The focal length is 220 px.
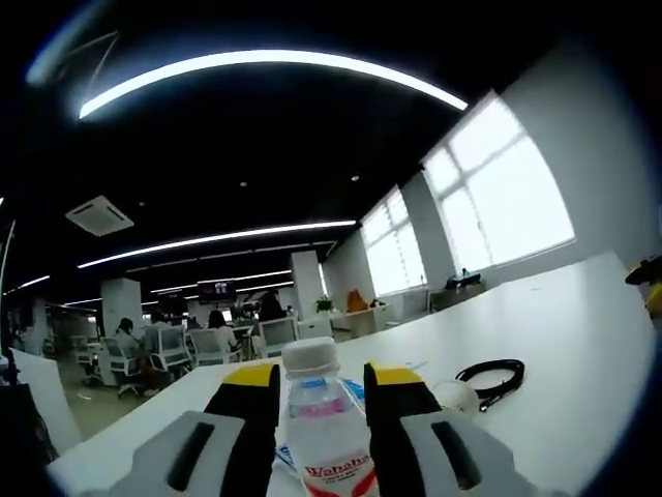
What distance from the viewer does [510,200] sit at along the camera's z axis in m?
1.861

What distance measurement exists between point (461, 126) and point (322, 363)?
11.812 ft

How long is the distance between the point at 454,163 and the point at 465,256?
1.429 m

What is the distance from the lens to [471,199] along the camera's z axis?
2.504 metres

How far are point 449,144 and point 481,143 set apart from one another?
66.9 centimetres

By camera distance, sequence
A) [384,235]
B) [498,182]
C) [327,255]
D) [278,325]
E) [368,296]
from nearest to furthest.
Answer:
[498,182] < [278,325] < [384,235] < [368,296] < [327,255]

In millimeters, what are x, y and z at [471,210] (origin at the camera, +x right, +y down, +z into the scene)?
(2036, -728, 2563)

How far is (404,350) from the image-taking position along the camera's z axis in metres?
0.644

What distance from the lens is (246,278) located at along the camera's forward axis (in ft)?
17.719

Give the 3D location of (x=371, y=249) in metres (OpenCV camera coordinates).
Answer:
(1.123, -0.331, 5.517)

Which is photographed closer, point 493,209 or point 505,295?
point 505,295

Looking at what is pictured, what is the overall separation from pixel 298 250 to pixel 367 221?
2.025 m

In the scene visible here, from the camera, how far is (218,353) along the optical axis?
275.8 cm

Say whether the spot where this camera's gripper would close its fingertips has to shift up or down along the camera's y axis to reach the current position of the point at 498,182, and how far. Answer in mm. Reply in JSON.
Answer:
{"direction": "up", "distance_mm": 1044}

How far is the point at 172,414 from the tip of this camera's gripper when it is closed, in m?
0.492

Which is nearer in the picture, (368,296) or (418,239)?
(418,239)

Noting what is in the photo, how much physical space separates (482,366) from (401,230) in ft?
13.883

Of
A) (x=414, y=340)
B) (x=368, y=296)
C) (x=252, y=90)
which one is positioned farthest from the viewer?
(x=368, y=296)

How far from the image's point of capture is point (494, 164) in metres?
1.958

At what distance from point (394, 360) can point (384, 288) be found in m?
4.606

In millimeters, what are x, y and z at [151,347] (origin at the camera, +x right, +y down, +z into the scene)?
(-2868, 1387, 2484)

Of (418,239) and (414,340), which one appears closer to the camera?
(414,340)

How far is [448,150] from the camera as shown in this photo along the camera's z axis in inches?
107.41

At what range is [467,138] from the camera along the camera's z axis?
7.519 ft

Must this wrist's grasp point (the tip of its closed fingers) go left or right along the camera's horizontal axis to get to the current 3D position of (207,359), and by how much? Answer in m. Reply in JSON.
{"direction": "left", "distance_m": 1.797}

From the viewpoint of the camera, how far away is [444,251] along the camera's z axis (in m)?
3.162

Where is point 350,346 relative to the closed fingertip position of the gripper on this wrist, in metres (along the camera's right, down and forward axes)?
(0.102, 0.326, 0.799)
